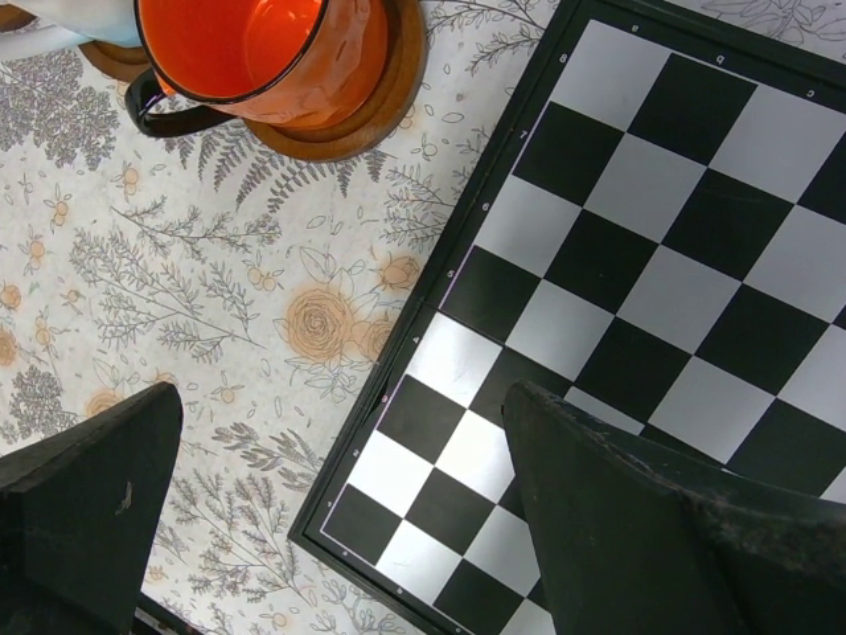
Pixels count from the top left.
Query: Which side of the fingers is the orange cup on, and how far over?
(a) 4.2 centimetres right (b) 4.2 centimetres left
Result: b
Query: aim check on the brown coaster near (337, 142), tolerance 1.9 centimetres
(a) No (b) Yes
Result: a
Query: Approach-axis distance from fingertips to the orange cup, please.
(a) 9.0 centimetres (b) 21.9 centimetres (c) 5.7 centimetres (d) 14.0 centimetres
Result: b
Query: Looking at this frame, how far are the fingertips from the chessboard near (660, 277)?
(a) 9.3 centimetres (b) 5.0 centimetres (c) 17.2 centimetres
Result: c
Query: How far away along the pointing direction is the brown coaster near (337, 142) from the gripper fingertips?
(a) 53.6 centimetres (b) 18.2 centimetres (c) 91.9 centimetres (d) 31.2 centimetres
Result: b
